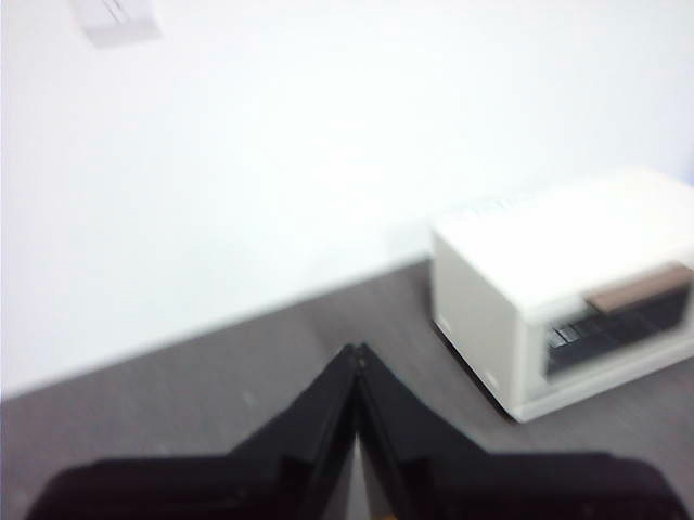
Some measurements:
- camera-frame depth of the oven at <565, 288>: 52.1 cm
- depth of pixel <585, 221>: 61.1 cm
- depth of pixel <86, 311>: 76.0 cm
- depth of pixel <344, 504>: 10.3 cm
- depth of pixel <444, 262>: 65.8 cm
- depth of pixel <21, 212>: 66.0 cm
